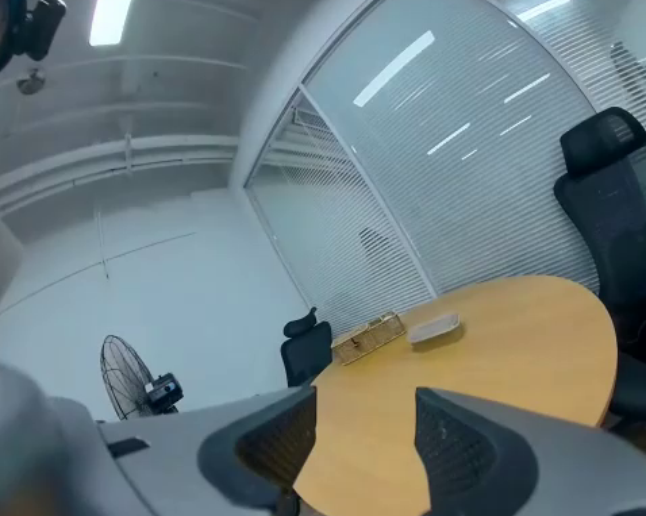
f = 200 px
The picture puts the table at (506, 342) at a depth of 0.34m.
The picture puts the surface at (469, 239) at a depth of 0.85m.
The picture puts the surface at (318, 254) at a depth of 1.63m.
The picture puts the surface at (218, 220) at a depth of 2.05m.
The picture puts the surface at (323, 327) at a depth of 1.42m.
The picture puts the surface at (426, 287) at a depth of 1.05m.
